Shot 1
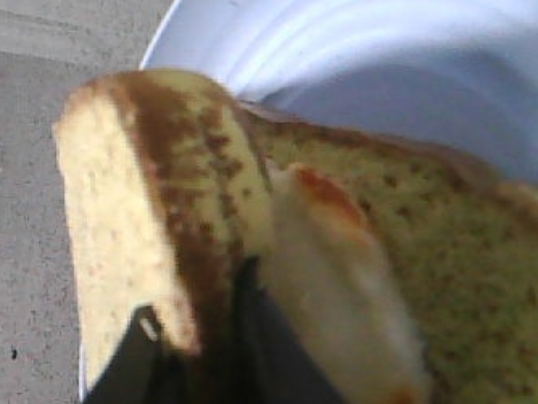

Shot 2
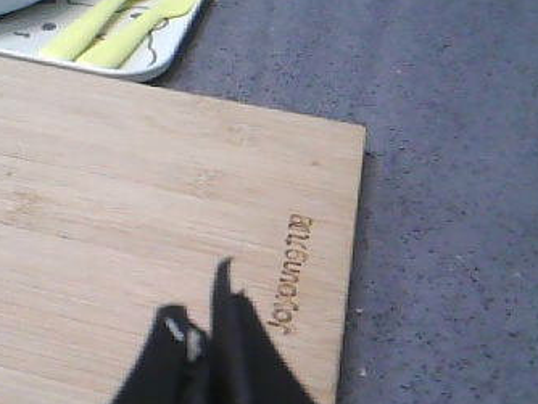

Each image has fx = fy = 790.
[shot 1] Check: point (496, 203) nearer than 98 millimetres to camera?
No
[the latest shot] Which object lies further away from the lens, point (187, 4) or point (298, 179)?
point (187, 4)
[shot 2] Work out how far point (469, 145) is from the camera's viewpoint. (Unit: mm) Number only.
454
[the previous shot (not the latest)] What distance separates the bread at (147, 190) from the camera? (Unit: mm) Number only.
103
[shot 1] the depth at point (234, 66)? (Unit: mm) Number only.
238
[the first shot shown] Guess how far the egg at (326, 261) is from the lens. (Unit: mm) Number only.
136
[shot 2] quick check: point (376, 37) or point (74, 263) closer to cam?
point (74, 263)
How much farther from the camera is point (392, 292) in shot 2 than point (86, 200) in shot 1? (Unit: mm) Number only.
226
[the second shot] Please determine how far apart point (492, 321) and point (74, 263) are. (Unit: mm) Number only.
176
